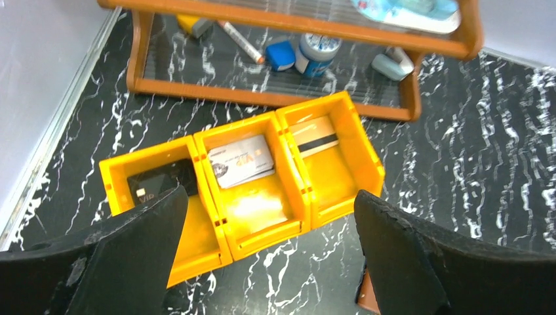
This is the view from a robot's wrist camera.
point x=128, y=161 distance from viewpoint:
37.4 cm.
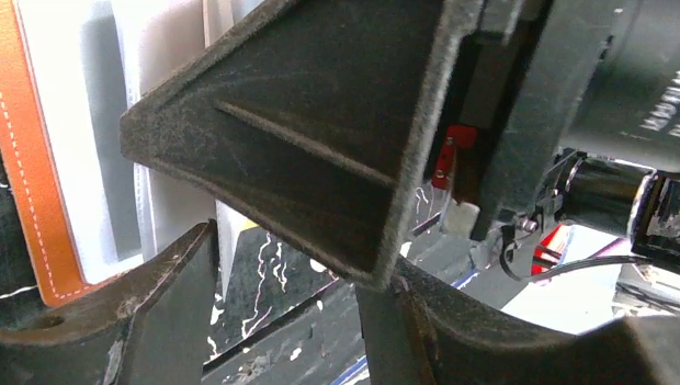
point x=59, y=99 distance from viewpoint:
13.9 cm.
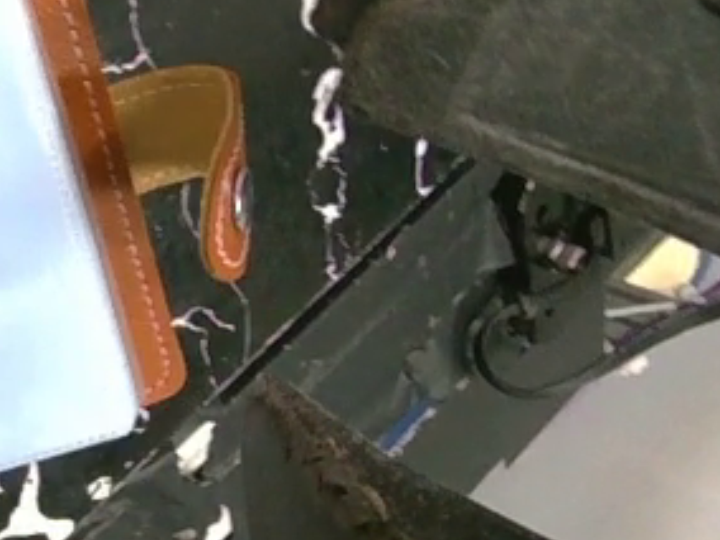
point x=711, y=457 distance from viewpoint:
59.5 cm.
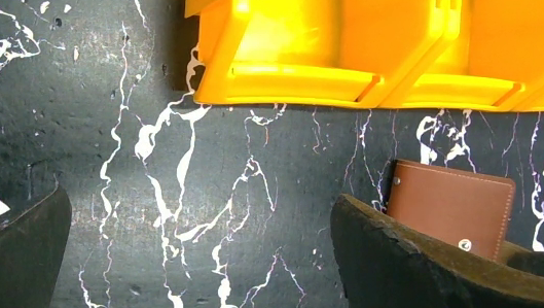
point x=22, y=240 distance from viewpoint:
10.3 cm.
